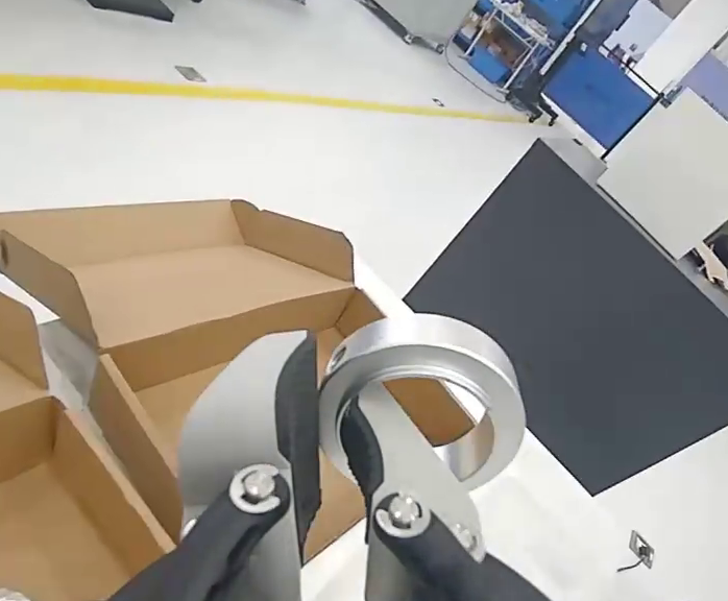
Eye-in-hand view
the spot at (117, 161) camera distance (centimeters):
178.4
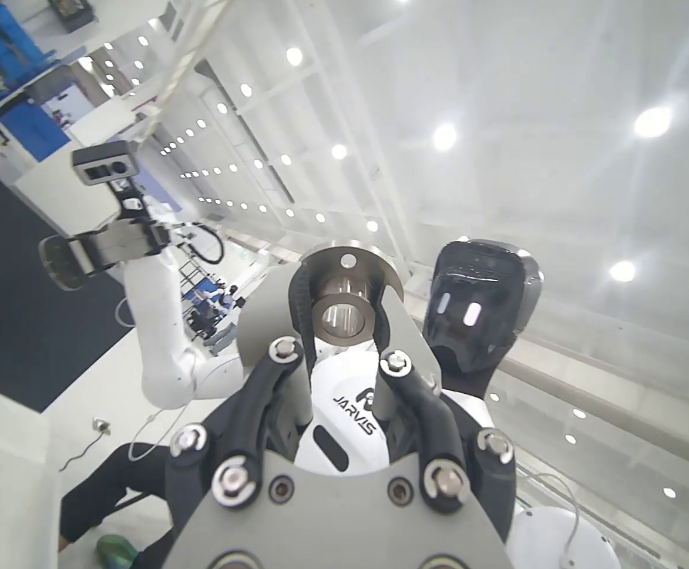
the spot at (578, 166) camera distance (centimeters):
317.8
